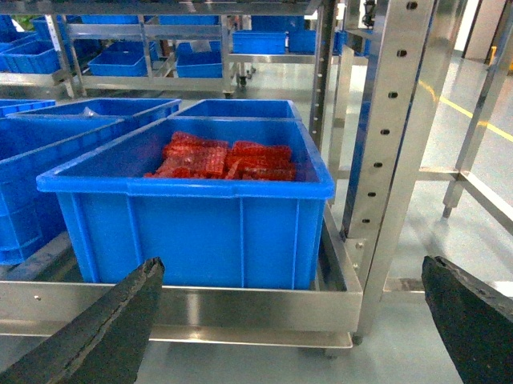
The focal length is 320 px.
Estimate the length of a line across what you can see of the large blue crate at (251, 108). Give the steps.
Actual size ≈ 35.2 cm
Edges: (189, 106), (297, 110)
Size in pixels = √((297 - 189)² + (110 - 106)²) = 108 px
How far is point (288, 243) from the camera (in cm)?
40.2
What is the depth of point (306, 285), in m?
0.436
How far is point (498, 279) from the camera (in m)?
0.952
